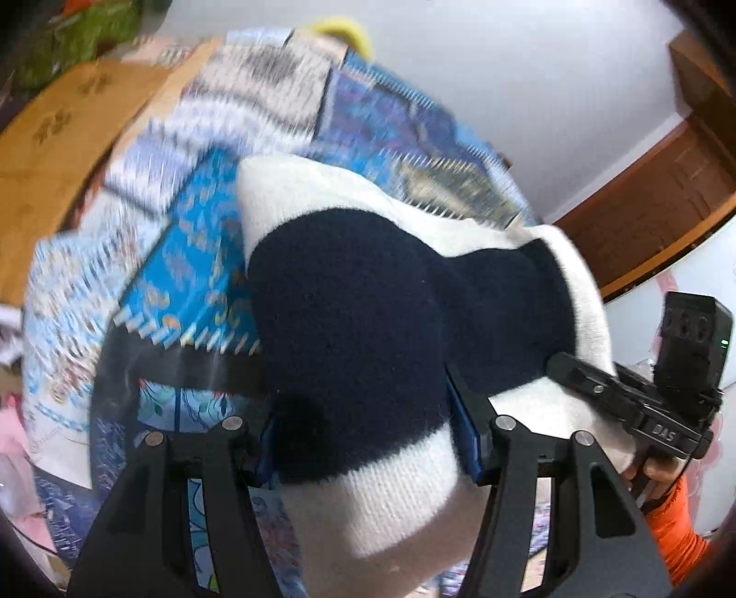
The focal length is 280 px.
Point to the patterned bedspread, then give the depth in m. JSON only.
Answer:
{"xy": [192, 258], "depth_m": 0.181}

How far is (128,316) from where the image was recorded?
0.429ft

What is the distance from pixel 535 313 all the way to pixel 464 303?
5.1 centimetres

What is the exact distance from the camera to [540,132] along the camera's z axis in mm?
1338

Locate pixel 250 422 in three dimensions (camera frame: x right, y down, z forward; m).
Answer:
(-0.038, 0.040, 0.078)

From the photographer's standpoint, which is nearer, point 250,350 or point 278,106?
point 250,350

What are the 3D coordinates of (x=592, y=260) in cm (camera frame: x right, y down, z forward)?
(169.1, -27.7, 164.1)

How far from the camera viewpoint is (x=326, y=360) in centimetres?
9.1

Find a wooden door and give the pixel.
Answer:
(658, 193)

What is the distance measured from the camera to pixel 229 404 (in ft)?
0.50

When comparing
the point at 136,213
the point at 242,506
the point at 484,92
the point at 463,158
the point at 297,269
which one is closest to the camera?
the point at 242,506

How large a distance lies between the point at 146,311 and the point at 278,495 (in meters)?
0.14

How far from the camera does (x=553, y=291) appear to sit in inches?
5.82

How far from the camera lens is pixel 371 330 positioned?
99mm

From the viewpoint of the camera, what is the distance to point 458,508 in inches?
2.91

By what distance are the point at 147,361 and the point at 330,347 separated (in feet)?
0.43

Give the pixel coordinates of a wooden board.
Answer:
(59, 138)

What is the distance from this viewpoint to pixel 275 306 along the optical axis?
101mm

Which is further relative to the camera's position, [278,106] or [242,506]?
[278,106]

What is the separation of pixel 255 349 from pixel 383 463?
0.401ft
